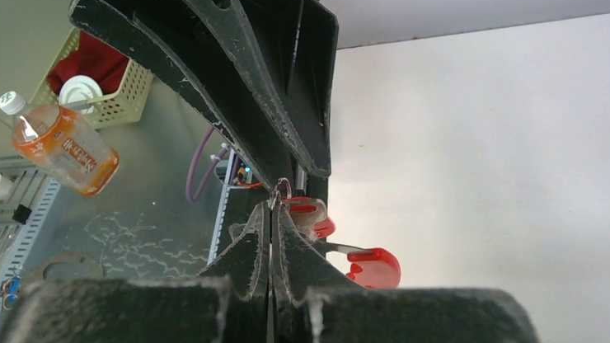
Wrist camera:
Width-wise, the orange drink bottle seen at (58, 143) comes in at 10.0 cm.
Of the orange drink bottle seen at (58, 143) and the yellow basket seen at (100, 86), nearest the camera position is the orange drink bottle.
